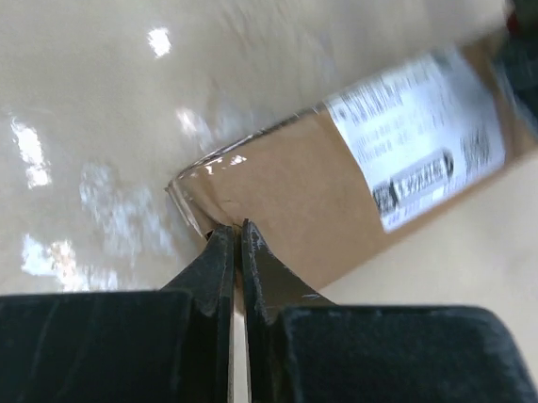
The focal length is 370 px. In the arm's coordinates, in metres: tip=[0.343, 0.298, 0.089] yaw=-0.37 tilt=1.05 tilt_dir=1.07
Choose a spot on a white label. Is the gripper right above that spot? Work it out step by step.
White label: at (419, 127)
Spot straight below the gripper: (212, 234)
Gap right in the image ~ 0.082 m
Gap up in the image ~ 0.048 m
Image right, in the arm's axes = (cos(yaw), sin(yaw)) = (cos(-0.37), sin(-0.37)) = (0.932, -0.362)
Image up, in the arm's axes = (-sin(yaw), cos(yaw)) = (0.362, 0.932)
Move = gap right * image right + gap up * image up = 0.082 * (0.932, -0.362) + 0.048 * (0.362, 0.932) = (0.094, 0.015) m
Goal = tip + move = (0.343, 0.298) + (0.094, 0.015) = (0.437, 0.313) m
Distance to move = sqrt(0.094**2 + 0.015**2) = 0.095 m
Lined up (within 0.02 m)? 0.095 >= 0.02, so no
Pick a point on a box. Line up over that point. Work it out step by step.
Box: at (335, 182)
Spot straight below the gripper: (212, 234)
Gap right in the image ~ 0.045 m
Gap up in the image ~ 0.023 m
Image right, in the arm's axes = (cos(yaw), sin(yaw)) = (cos(-0.37), sin(-0.37)) = (0.932, -0.362)
Image up, in the arm's axes = (-sin(yaw), cos(yaw)) = (0.362, 0.932)
Move = gap right * image right + gap up * image up = 0.045 * (0.932, -0.362) + 0.023 * (0.362, 0.932) = (0.050, 0.005) m
Goal = tip + move = (0.343, 0.298) + (0.050, 0.005) = (0.393, 0.303) m
Distance to move = sqrt(0.050**2 + 0.005**2) = 0.050 m
Lined up already (within 0.02 m)? 0.050 >= 0.02, so no
